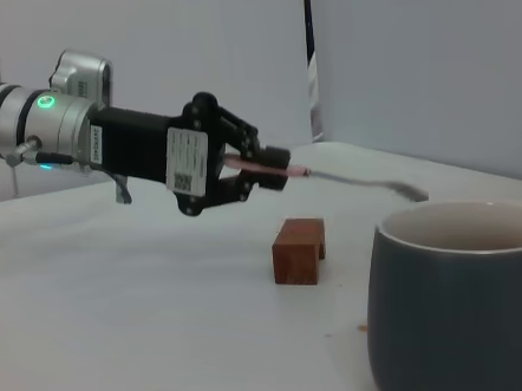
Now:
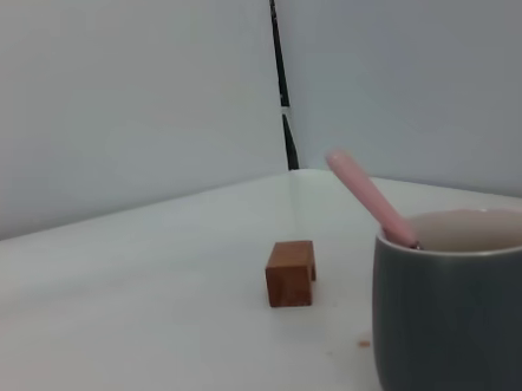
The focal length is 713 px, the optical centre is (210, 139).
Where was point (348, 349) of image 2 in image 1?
[348, 332]
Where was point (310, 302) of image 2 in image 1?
[315, 281]
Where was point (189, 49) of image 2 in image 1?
[217, 14]
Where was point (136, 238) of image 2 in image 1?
[152, 202]
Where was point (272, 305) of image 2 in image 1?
[277, 281]
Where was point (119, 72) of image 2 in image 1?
[146, 35]
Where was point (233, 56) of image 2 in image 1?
[262, 23]
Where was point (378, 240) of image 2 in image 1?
[378, 231]
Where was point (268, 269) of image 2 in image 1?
[275, 246]
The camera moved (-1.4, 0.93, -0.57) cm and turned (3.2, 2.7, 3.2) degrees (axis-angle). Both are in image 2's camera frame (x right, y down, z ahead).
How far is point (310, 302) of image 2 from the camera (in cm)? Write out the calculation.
In image 1: (315, 281)
Lens distortion: small
Without the rotation = (315, 281) rotated by (-3.2, -2.7, -3.2) degrees = (291, 317)
Shift in x = 291 - 310 = -19 px
Pixels from centre = 291 - 210 = 81 px
Depth = (focal length * move right - pixels from centre * move ahead) / shift = (713 * (-1.4) - 81 * (-0.57)) / (-19) = (-998.2 - (-46.17)) / (-19) = -952.03 / (-19) = 50.1 cm
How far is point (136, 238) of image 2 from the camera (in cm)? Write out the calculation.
In image 1: (152, 202)
Lens distortion: small
Without the rotation = (152, 202) rotated by (-3.2, -2.7, -3.2) degrees = (122, 247)
Shift in x = 122 - 136 = -14 px
Pixels from centre = 122 - 210 = -88 px
Depth = (focal length * move right - pixels from centre * move ahead) / shift = (713 * (-1.4) - (-88) * (-0.57)) / (-14) = (-998.2 - 50.16) / (-14) = -1048.36 / (-14) = 74.9 cm
